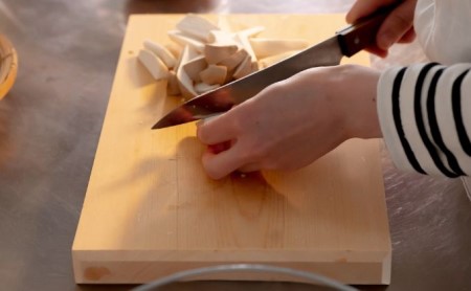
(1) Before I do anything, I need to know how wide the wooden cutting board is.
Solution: 0.27 m
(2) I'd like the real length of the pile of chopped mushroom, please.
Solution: 0.17 m
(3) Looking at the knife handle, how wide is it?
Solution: 0.03 m
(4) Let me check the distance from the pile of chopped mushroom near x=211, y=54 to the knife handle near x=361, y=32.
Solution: 0.15 m
